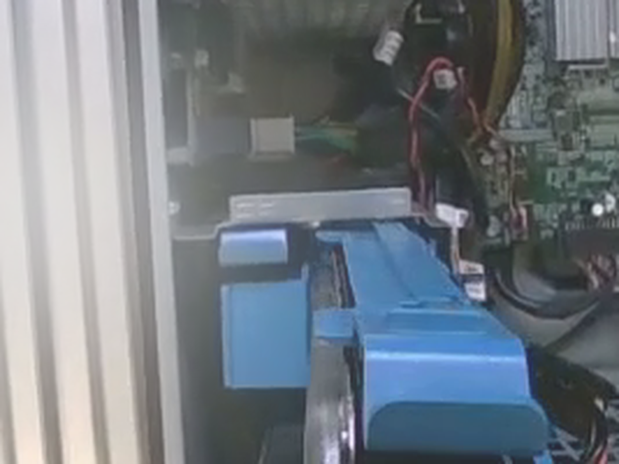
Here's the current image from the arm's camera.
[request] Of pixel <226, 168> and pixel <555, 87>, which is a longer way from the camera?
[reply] Pixel <555, 87> sits farther back.
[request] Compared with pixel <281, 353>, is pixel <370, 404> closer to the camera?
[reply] yes
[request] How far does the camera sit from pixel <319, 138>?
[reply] 29.1 cm.
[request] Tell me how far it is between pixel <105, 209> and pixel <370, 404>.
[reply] Roughly 29.1 cm.
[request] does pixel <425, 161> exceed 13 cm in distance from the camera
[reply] yes
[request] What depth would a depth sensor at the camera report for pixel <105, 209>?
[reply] It's about 37.7 cm away.
